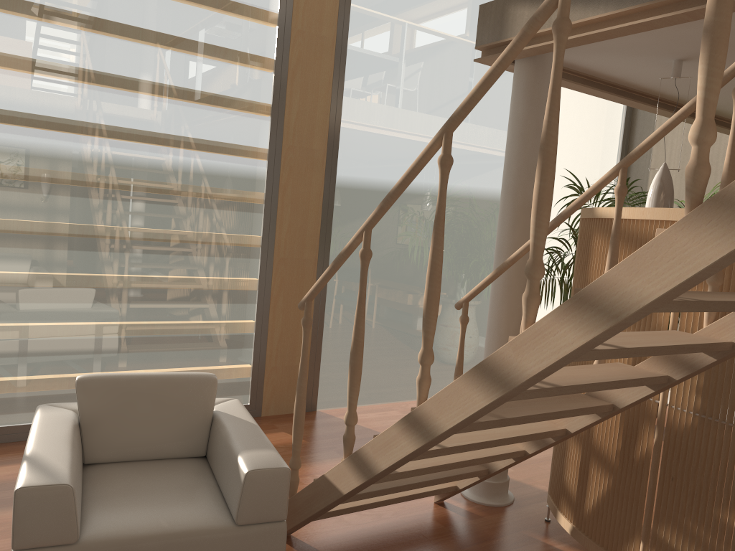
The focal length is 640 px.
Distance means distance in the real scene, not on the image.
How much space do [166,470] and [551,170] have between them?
6.30ft

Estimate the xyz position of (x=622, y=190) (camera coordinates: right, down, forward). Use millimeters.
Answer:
(1022, -341, 2550)

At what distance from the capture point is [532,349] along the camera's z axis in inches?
66.7

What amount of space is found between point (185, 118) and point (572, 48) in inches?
93.3

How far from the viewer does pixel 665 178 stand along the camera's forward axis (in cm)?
340

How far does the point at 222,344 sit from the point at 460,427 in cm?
275

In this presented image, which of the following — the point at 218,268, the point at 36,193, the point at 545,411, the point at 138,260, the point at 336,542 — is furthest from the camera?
the point at 218,268

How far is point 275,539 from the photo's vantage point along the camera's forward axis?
2.30 m

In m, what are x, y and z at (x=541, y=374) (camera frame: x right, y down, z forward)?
(0.46, 0.26, 1.70)

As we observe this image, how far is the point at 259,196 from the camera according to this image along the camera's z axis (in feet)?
14.5

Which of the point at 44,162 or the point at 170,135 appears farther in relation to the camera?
the point at 170,135

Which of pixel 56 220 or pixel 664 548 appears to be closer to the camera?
pixel 664 548

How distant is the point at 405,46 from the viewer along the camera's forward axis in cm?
496

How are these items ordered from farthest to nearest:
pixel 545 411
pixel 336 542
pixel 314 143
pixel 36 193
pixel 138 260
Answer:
pixel 314 143, pixel 138 260, pixel 36 193, pixel 336 542, pixel 545 411

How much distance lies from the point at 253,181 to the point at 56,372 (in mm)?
1736

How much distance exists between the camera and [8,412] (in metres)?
3.73

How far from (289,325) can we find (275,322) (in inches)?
4.5

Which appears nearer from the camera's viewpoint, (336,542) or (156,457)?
(156,457)

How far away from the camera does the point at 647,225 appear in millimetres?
2658

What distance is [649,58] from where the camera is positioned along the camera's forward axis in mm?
3397

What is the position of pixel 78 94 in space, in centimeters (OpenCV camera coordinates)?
(-169, -106, 373)

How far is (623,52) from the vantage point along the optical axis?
3.33 metres

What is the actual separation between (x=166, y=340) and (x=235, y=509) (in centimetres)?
215
